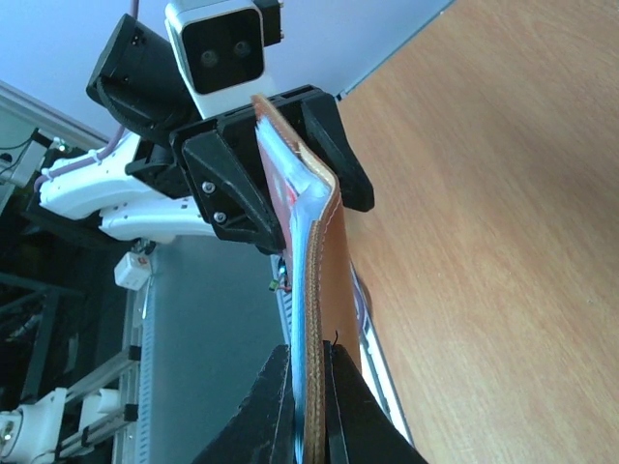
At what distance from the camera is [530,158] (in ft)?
1.31

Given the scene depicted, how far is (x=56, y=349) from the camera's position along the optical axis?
318.1 centimetres

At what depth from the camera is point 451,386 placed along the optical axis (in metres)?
0.37

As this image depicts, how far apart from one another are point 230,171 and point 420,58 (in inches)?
18.96

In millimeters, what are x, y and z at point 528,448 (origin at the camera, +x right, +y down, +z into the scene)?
(184, 182, 312)

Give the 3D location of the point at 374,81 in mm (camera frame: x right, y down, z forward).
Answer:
(110, -238, 612)

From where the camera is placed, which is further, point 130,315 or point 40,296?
point 40,296

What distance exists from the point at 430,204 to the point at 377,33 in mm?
362

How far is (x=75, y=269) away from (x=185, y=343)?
3750mm

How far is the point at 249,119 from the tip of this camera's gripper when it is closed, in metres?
0.15

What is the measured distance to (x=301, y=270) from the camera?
0.09 m

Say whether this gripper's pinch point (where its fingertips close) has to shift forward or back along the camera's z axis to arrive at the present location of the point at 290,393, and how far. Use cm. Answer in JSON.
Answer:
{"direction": "back", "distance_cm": 2.4}

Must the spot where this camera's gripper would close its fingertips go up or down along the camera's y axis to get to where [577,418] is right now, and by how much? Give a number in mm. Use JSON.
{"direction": "down", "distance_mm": 116}

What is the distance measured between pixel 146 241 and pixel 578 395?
33.76 inches

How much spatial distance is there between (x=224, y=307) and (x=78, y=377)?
295.2 centimetres

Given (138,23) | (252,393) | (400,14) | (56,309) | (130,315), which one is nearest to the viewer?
(252,393)

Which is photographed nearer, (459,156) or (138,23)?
(138,23)

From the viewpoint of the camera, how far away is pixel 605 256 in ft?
1.07

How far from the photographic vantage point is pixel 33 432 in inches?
31.97

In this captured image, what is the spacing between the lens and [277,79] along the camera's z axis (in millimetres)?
684

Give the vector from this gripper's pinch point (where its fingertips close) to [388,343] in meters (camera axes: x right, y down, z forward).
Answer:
(0.092, 0.096, 0.334)

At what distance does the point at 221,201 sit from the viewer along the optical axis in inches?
8.74

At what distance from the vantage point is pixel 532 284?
1.164ft

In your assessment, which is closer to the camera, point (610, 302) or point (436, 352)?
point (610, 302)

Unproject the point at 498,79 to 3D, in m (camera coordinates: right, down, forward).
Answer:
(0.235, -0.183, 0.462)

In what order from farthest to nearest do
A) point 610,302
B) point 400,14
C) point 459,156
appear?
1. point 400,14
2. point 459,156
3. point 610,302

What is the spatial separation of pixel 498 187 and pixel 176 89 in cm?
33.8
